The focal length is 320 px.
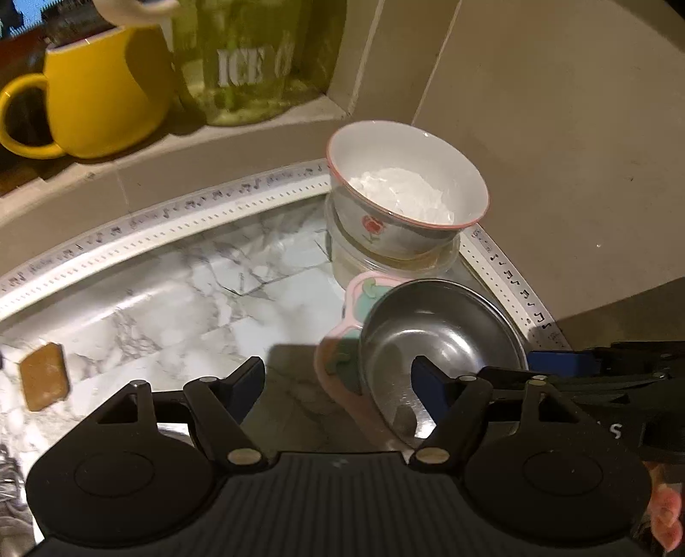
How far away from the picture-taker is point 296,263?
0.286m

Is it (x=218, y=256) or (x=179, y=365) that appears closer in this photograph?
(x=179, y=365)

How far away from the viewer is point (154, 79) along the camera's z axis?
0.135 metres

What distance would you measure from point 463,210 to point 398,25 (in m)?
0.148

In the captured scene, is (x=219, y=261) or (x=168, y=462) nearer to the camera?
(x=168, y=462)

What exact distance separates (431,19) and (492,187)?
14.8 centimetres

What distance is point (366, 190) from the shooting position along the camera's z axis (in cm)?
23.8

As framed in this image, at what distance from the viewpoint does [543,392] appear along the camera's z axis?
83 millimetres

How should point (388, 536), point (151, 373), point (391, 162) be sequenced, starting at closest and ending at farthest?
point (388, 536)
point (151, 373)
point (391, 162)

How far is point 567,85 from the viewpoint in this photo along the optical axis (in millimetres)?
140

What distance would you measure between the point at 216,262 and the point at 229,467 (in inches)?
9.13

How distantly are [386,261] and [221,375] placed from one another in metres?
0.146

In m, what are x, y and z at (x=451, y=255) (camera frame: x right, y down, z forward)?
(0.085, -0.023, 0.236)

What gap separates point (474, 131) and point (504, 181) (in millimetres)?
48

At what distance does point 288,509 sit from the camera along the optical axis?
1.78 inches

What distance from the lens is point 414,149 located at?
0.230 metres

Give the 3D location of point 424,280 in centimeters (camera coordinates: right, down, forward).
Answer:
(5.6, -0.3, 21.2)

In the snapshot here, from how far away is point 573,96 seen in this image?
141mm

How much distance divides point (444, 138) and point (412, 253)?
5.00 inches

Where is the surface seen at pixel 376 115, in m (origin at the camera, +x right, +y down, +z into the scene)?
(0.030, -0.144, 0.244)

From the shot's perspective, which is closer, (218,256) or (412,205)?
(412,205)

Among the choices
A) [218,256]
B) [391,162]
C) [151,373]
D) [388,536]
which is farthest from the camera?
[218,256]

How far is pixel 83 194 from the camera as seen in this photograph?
151 millimetres
